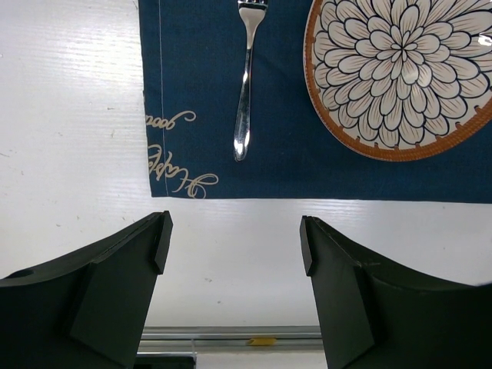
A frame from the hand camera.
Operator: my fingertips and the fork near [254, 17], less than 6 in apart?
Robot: No.
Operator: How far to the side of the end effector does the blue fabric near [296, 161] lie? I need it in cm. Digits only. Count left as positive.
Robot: -5.9
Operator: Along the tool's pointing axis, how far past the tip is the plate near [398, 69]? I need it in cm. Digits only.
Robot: 19.1
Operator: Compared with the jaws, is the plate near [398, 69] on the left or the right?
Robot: right
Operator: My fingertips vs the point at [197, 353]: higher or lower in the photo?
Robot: Higher.
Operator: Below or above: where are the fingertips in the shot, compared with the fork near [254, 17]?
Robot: Below.
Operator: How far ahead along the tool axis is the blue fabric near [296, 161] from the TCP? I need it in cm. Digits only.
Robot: 14.7
